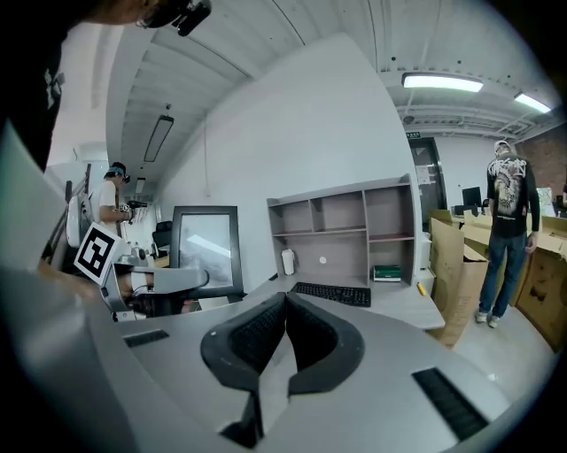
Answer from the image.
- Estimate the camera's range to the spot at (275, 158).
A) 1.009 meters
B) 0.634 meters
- A)
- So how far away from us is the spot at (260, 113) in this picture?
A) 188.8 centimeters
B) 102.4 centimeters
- B)
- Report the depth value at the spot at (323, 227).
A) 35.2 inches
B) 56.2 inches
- A)
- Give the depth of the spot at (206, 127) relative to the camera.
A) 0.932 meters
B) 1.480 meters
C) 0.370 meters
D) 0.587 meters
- B)
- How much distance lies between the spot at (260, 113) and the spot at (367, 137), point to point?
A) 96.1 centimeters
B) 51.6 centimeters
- A)
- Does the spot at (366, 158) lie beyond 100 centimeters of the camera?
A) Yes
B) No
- B)
